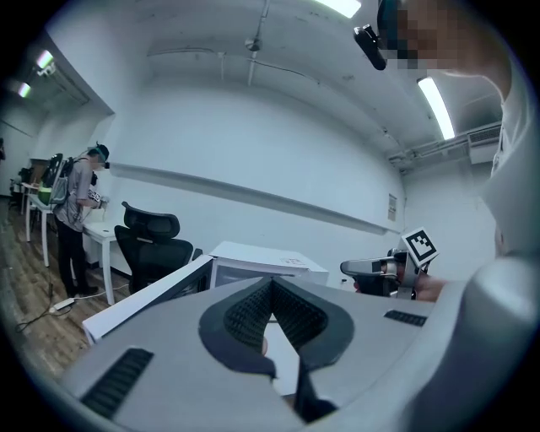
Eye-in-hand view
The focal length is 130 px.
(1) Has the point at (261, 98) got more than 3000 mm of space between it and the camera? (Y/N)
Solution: N.
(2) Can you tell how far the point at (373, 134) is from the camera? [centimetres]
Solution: I'd say 175.1 cm.
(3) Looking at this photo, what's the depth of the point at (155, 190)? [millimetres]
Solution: Somewhere near 1211 mm.
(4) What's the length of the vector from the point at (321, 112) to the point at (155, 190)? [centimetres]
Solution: Roughly 262.9 cm in a straight line.
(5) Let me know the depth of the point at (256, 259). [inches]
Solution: 17.5 in, roughly.
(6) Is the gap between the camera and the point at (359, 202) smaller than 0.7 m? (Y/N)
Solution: N.
